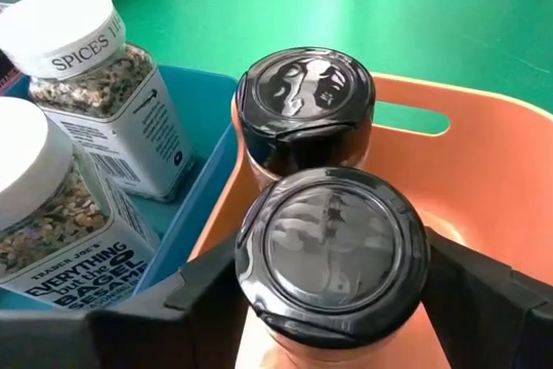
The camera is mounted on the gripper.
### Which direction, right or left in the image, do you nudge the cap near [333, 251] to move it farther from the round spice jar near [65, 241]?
right

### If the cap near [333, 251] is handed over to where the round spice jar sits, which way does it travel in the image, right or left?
left

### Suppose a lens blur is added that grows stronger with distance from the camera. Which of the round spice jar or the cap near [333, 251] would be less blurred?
the cap

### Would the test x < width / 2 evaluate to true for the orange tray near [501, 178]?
no

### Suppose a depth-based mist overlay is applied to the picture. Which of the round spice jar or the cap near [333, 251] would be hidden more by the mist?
the round spice jar

